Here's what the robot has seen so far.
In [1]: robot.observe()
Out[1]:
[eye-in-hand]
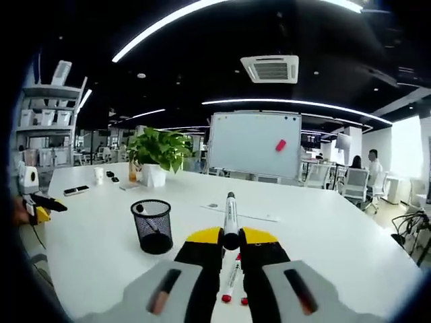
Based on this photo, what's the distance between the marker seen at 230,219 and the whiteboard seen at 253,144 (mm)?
1237
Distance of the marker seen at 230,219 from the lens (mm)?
130
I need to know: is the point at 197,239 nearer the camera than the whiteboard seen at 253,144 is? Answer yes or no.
Yes
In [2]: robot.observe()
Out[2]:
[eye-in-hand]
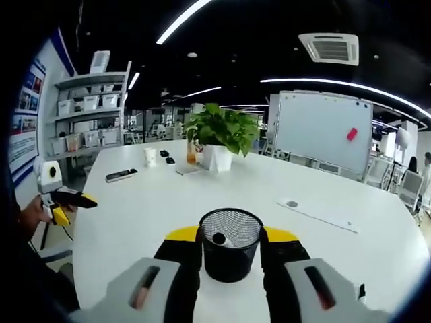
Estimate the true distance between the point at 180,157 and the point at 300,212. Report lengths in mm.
794
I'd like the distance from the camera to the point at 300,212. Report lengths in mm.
367
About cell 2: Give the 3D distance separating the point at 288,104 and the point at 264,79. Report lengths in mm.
3307
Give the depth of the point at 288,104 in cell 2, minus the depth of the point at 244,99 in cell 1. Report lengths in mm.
-2623
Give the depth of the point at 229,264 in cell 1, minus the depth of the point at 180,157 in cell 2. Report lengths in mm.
-698
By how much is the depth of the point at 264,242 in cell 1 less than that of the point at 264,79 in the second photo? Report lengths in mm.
3581
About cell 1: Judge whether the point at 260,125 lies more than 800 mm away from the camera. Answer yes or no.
Yes
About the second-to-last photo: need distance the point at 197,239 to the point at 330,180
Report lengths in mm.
3908
